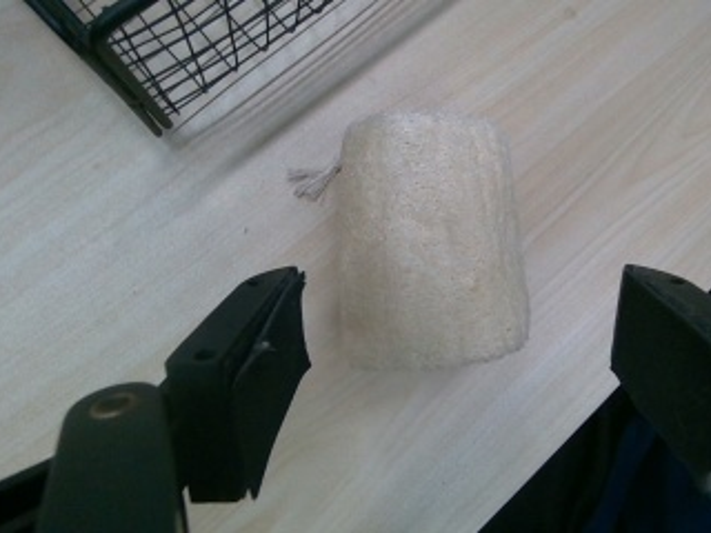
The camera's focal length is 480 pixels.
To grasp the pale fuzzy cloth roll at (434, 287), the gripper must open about 5.7 cm.
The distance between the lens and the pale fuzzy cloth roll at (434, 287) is 14.1 cm.
